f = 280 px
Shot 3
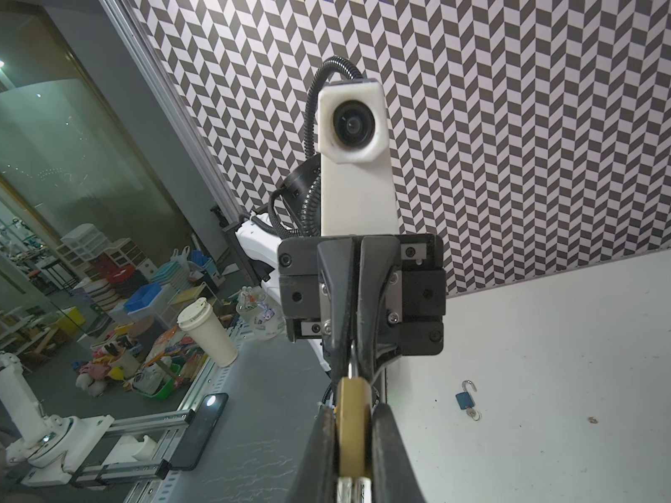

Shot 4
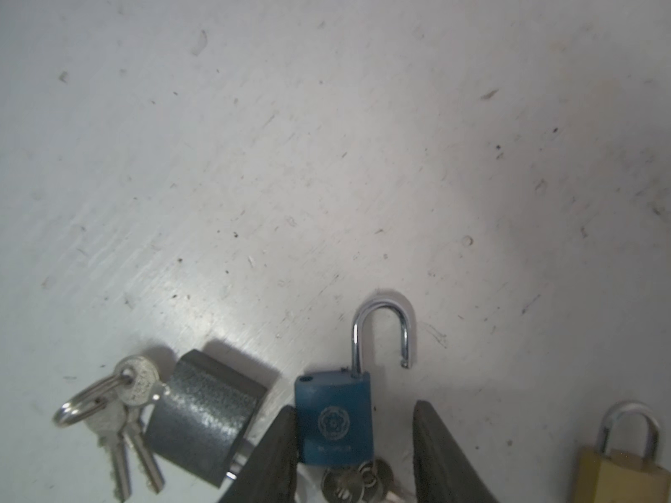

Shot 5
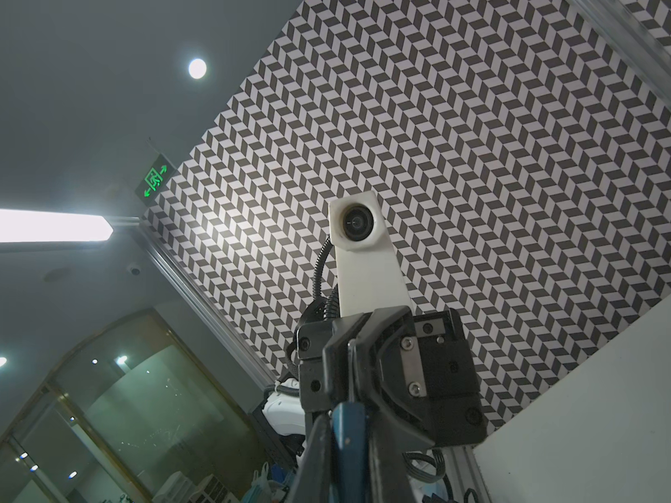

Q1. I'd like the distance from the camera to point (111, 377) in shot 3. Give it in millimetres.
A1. 2362

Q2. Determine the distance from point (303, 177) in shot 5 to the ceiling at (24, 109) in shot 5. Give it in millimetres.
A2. 1644

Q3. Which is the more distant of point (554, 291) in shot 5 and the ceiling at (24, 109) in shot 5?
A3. ceiling at (24, 109) in shot 5

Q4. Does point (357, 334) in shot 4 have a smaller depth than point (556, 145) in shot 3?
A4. yes

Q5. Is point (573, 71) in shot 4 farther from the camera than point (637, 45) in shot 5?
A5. no

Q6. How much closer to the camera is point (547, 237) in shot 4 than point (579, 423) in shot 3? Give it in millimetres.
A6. 304

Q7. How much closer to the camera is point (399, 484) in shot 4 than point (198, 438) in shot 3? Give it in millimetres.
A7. 572

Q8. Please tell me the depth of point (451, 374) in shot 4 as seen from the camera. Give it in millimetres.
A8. 92

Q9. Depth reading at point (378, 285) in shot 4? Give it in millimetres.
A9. 94

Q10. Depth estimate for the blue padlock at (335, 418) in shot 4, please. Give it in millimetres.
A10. 83

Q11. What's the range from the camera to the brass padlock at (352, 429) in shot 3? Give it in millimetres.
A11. 72

